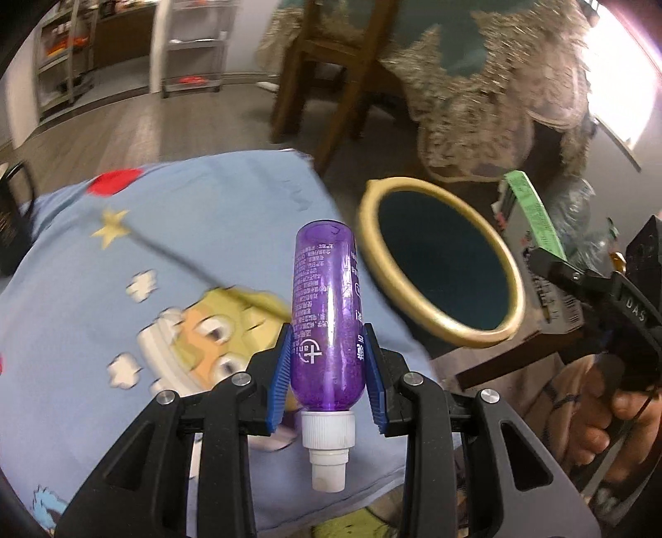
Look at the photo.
the blue cartoon cloth at pixel (165, 256) vs point (338, 243) farther: blue cartoon cloth at pixel (165, 256)
the yellow-rimmed trash bin at pixel (492, 331) z distance from camera (m): 0.23
the wooden chair at pixel (331, 82) to the box at pixel (533, 211) straight line (m): 1.79
distance camera to the wooden chair at pixel (331, 82) (m): 1.42
